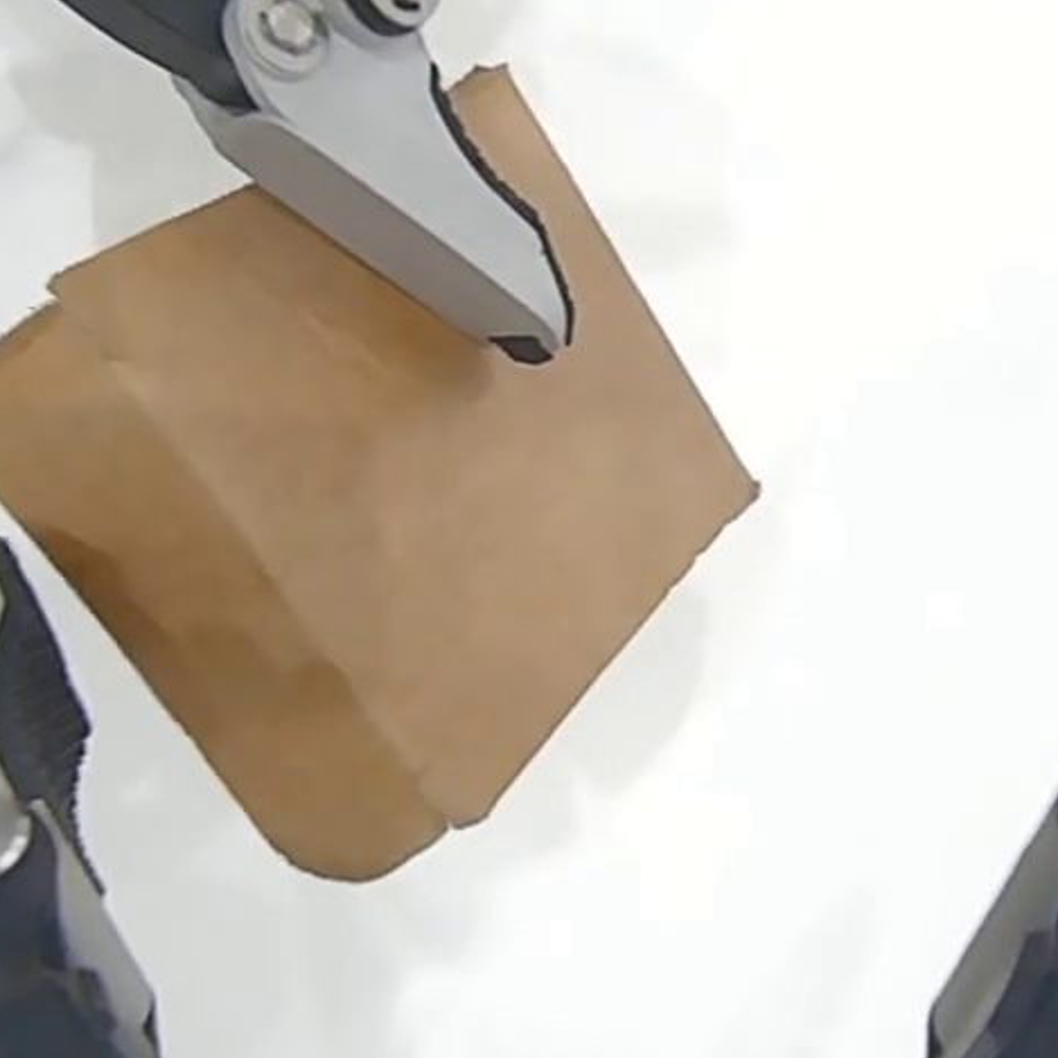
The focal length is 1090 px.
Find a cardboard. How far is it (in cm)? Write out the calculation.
Location: (364, 544)
Edges: (203, 208), (532, 755)
Apparent size = √((532 - 203)² + (755 - 208)²) = 638 px
True size ≈ 8.0 cm
Distance from the camera = focal length × true size / apparent size = 1090 × 8.0 / 638 = 13.7 cm
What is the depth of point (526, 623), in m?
0.15
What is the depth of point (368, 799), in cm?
13.2
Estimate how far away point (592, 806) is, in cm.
26.4
